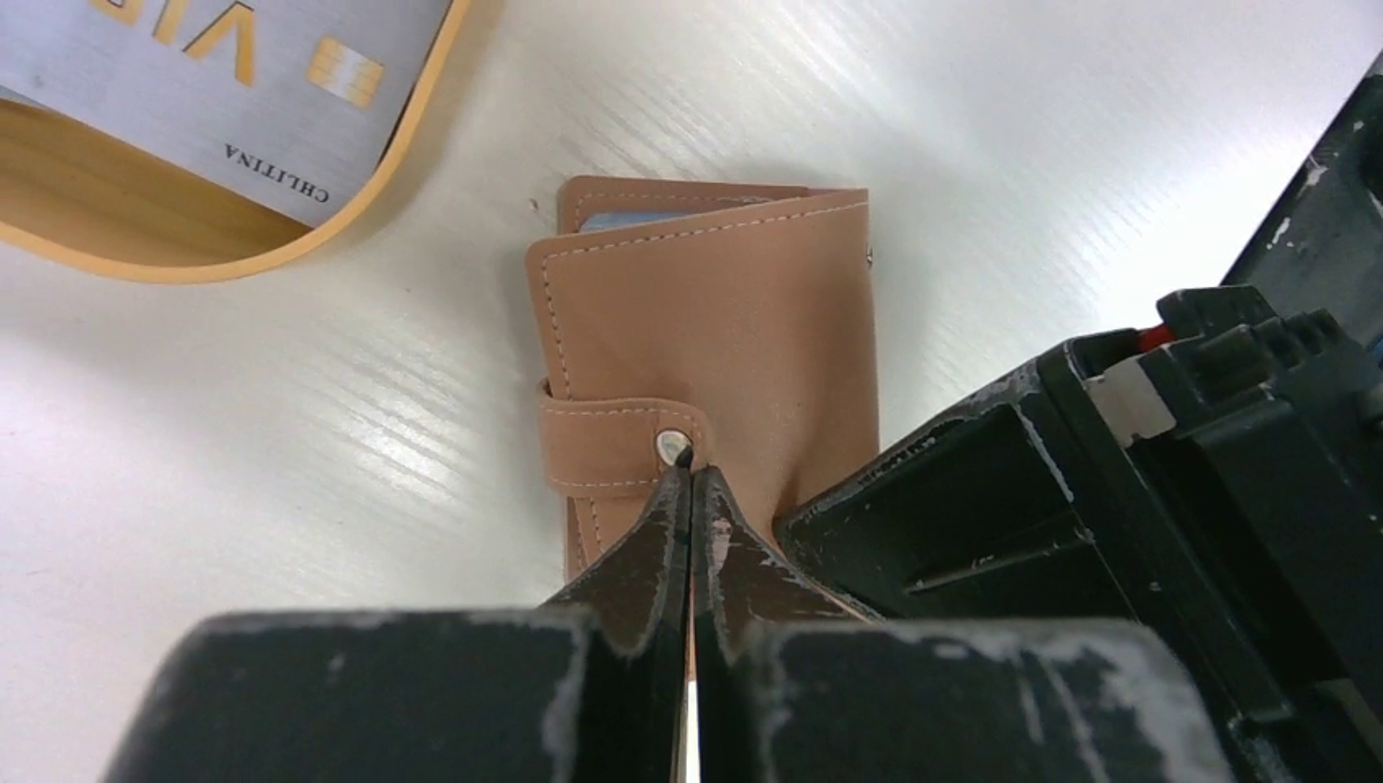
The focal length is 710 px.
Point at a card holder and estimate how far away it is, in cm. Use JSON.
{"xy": [703, 305], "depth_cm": 14.4}
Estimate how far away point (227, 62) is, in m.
0.12
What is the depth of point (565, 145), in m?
0.15
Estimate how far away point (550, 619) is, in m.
0.03
